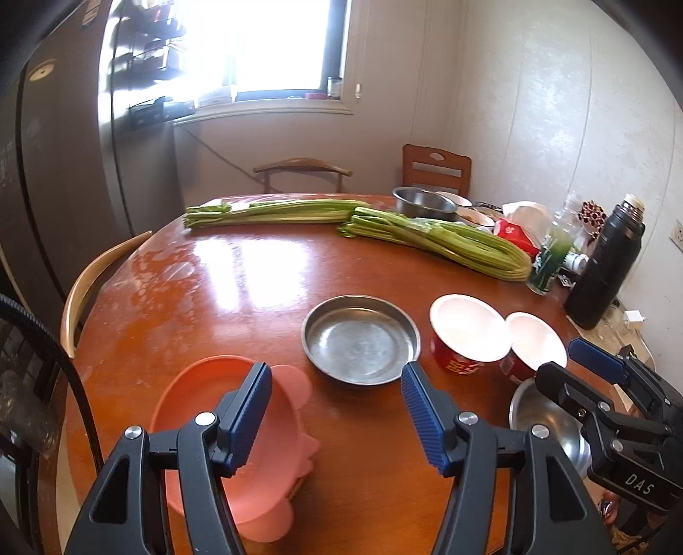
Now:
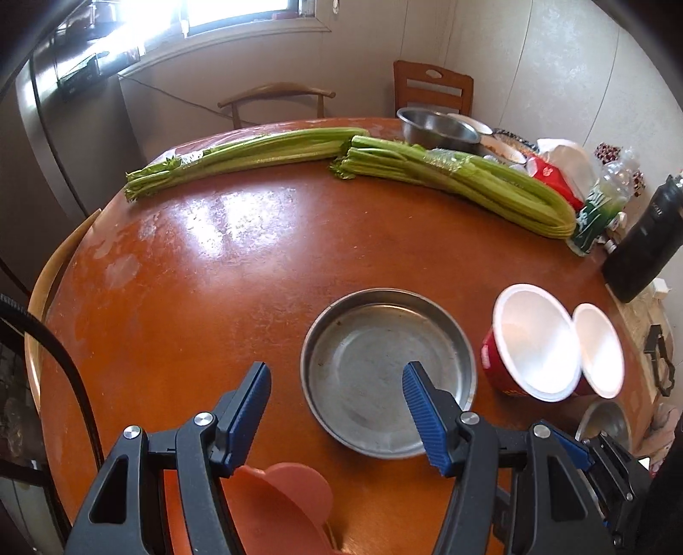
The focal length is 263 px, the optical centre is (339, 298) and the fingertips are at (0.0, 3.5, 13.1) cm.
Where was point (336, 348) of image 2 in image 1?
[325, 329]
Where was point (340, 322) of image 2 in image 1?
[329, 316]
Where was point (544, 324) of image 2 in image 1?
[478, 321]
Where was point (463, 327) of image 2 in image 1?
[416, 324]
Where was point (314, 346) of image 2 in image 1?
[310, 327]
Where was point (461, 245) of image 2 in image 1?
[426, 282]
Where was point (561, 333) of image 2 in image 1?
[494, 327]
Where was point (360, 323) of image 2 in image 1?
[343, 317]
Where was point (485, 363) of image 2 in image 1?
[432, 347]
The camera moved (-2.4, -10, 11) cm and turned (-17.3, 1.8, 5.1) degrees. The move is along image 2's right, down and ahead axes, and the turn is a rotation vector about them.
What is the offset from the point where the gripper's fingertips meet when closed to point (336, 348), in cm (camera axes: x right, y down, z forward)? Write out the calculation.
Match in image 1: (325, 329)
Lens distortion: small
Corrected for the turn = (325, 329) rotated by (17.3, -1.8, -5.1) degrees = (316, 250)
Disparity in y = 250 - 348 = -98 px
Pixels from centre = 250 - 298 = -48 px
Depth = (focal length × move down - pixels from centre × move ahead) / disparity = (263 × (-10) - (-48) × 11) / (-98) = (-2630 - (-528)) / (-98) = -2102 / (-98) = 21.4 cm
Right of the camera = (x - centre x) × depth / focal length = (336 - 339) × 21.4 / 263 = -0.2 cm
Down from the camera = (y - centre y) × depth / focal length = (348 - 298) × 21.4 / 263 = 4.1 cm
From the fingertips = (right, down, depth) - fingertips = (-0.2, 4.1, 21.4) - (0.0, 3.5, 13.1) = (-0.2, 0.6, 8.3) cm
Between the fingers? no
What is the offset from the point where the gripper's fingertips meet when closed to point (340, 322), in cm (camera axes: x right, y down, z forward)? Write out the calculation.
Match in image 1: (329, 316)
Lens distortion: small
Corrected for the turn = (329, 316) rotated by (17.3, -1.8, -5.1) degrees = (318, 237)
Disparity in y = 237 - 322 = -85 px
Pixels from centre = 237 - 298 = -61 px
Depth = (focal length × move down - pixels from centre × move ahead) / disparity = (263 × (-10) - (-61) × 11) / (-85) = (-2630 - (-671)) / (-85) = -1959 / (-85) = 23.0 cm
Right of the camera = (x - centre x) × depth / focal length = (340 - 339) × 23.0 / 263 = 0.1 cm
Down from the camera = (y - centre y) × depth / focal length = (322 - 298) × 23.0 / 263 = 2.1 cm
From the fingertips = (right, down, depth) - fingertips = (0.1, 2.1, 23.0) - (0.0, 3.5, 13.1) = (0.1, -1.4, 9.9) cm
Between the fingers? no
